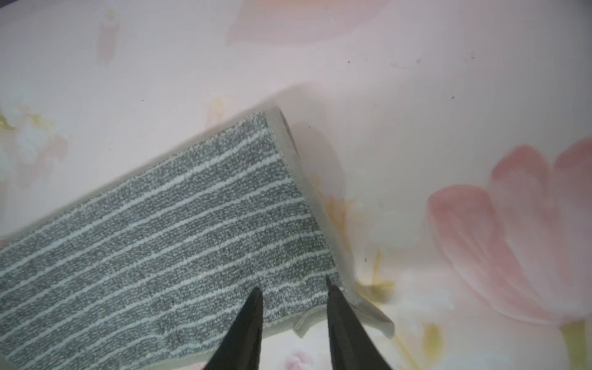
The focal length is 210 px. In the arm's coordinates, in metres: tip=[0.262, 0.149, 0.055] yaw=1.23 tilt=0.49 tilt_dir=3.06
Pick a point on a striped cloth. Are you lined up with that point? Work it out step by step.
Striped cloth: pixel (128, 281)
Where the gripper would land: (302, 266)
Offset right in the image ≈ -0.125 m
Offset up in the image ≈ -0.017 m
Image right, in the arm's axes = (cos(yaw), sin(yaw)) = (cos(1.23), sin(1.23)) = (0.334, 0.942)
Image up, in the arm's axes = (-sin(yaw), cos(yaw)) = (-0.942, 0.334)
Move = offset right × image right + offset up × image up = -0.125 × (0.334, 0.942) + (-0.017) × (-0.942, 0.334) = (-0.026, -0.123) m
Goal = tip + move = (0.262, 0.149) + (-0.026, -0.123) = (0.236, 0.026) m
Distance to move = √((-0.026)² + (-0.123)²) = 0.126 m
Lined up (within 0.02 m)? 0.126 ≥ 0.02, so no
